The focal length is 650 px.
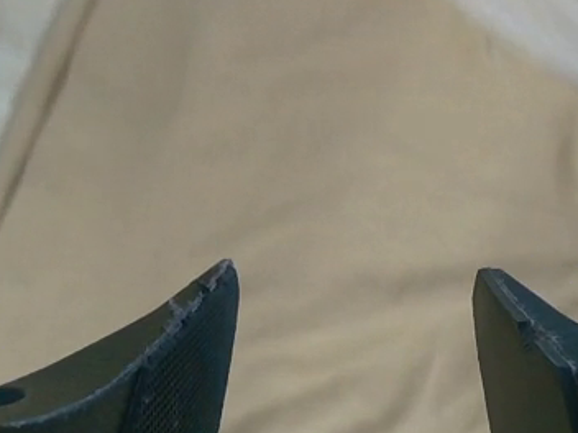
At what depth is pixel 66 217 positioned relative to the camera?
27.0 cm

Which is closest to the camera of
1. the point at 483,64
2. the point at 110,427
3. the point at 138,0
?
the point at 110,427

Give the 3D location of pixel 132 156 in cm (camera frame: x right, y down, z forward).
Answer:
(-6.4, -2.5, 27.9)

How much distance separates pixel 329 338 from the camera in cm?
35.3

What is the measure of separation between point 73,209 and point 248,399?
0.432 ft

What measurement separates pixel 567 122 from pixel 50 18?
0.331 meters

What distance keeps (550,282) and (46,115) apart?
351 millimetres

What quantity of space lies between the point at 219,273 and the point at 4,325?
0.160 metres

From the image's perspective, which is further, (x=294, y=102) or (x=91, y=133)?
(x=294, y=102)

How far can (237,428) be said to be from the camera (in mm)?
334

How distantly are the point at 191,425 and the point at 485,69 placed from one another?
321 mm

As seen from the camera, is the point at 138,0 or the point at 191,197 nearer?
the point at 138,0

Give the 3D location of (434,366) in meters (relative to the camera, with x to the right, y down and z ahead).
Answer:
(0.092, 0.095, 0.401)

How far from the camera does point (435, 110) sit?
361 mm

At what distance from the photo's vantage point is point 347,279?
0.351 metres

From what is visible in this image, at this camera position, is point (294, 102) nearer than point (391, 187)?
Yes

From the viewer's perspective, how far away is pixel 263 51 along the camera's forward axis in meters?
0.299

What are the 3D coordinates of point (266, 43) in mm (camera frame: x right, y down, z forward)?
(-10, -80, 299)

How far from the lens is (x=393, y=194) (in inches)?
14.01

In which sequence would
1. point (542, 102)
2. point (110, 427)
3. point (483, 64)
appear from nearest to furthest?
point (110, 427) → point (483, 64) → point (542, 102)

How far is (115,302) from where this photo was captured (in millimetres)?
288

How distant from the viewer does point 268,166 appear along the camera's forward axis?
312 millimetres

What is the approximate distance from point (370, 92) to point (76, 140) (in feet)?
0.483
